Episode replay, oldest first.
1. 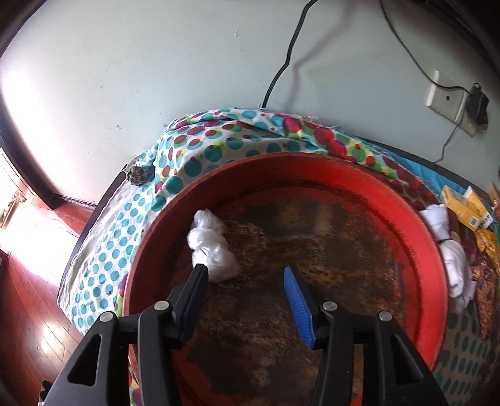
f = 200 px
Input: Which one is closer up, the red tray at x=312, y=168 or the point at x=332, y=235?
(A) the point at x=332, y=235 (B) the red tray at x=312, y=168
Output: (A) the point at x=332, y=235
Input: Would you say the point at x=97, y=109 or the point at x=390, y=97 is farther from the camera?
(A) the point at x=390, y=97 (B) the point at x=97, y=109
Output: (B) the point at x=97, y=109
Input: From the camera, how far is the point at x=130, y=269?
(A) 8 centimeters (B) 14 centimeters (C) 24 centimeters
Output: (B) 14 centimeters
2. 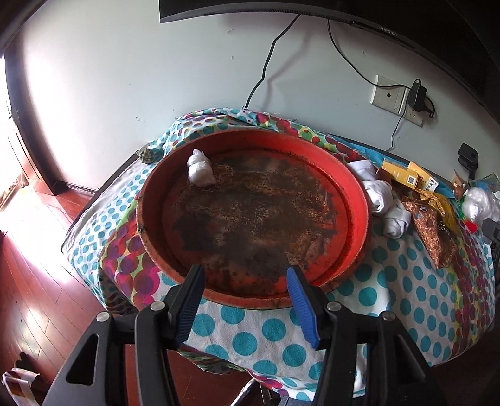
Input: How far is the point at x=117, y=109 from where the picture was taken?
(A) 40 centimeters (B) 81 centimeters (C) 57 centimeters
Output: (C) 57 centimeters
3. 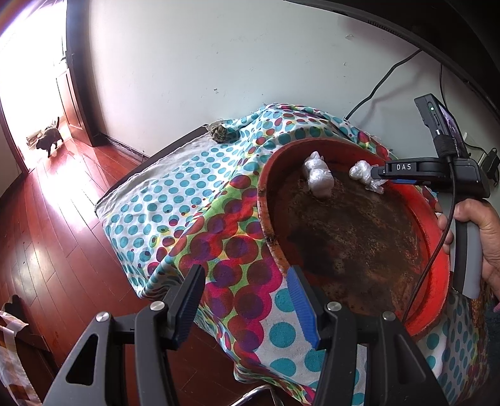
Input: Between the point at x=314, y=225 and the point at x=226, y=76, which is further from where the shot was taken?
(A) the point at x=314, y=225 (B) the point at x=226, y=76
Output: (B) the point at x=226, y=76
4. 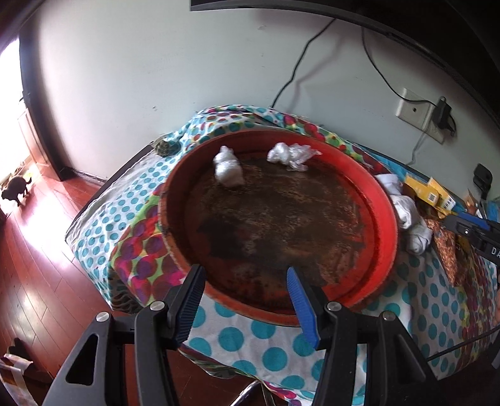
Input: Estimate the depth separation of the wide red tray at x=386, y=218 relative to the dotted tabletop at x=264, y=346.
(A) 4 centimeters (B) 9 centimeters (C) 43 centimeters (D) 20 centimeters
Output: (B) 9 centimeters
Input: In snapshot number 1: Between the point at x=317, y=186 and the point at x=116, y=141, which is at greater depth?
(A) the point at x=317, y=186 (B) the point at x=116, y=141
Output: (B) the point at x=116, y=141
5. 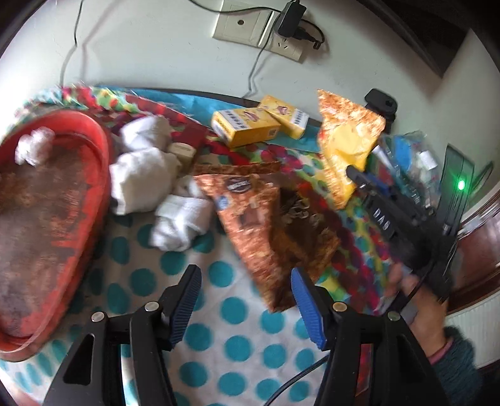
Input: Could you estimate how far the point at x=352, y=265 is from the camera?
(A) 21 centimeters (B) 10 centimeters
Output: (A) 21 centimeters
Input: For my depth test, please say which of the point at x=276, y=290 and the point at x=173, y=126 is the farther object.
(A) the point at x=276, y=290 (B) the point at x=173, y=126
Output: (B) the point at x=173, y=126
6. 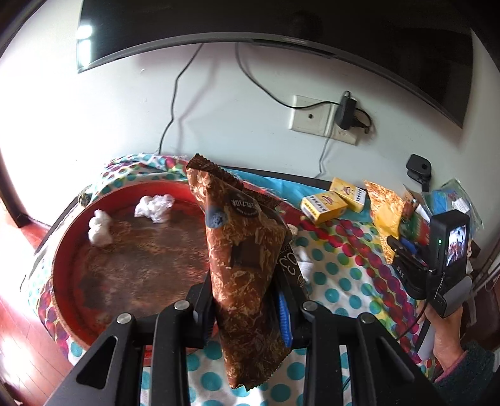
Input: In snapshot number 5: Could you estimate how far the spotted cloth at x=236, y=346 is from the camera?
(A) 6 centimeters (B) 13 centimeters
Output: (B) 13 centimeters
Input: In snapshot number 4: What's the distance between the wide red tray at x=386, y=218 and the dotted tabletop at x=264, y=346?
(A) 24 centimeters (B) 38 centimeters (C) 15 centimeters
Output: (A) 24 centimeters
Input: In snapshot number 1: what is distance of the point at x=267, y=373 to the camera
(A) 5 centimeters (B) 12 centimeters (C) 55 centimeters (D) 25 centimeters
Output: (B) 12 centimeters
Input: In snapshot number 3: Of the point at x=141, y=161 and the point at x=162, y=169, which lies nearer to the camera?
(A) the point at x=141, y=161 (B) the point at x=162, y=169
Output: (B) the point at x=162, y=169
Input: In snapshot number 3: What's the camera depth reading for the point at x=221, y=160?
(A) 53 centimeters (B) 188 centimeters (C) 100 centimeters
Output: (A) 53 centimeters
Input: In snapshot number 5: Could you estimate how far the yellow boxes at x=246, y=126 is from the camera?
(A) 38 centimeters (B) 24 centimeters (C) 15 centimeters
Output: (B) 24 centimeters
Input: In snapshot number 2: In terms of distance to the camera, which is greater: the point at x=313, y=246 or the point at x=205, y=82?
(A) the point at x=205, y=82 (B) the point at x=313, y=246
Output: (A) the point at x=205, y=82
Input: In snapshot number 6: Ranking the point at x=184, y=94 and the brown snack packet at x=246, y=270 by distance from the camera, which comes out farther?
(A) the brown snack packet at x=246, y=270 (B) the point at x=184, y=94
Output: (B) the point at x=184, y=94
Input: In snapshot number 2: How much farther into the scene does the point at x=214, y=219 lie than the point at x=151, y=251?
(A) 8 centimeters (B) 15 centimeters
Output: (A) 8 centimeters
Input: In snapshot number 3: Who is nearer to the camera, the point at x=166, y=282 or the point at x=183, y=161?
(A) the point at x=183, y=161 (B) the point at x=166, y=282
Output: (B) the point at x=166, y=282
